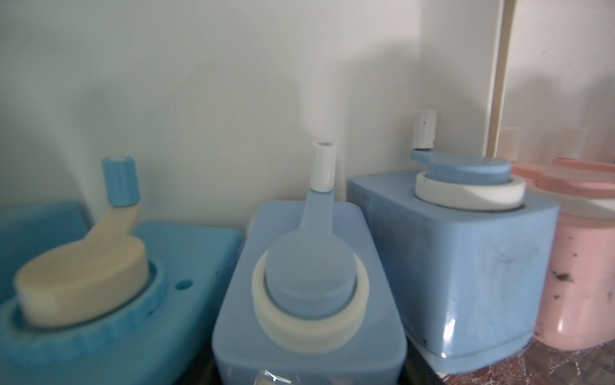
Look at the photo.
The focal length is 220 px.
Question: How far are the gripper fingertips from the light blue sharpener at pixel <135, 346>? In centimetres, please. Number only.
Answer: 6.2

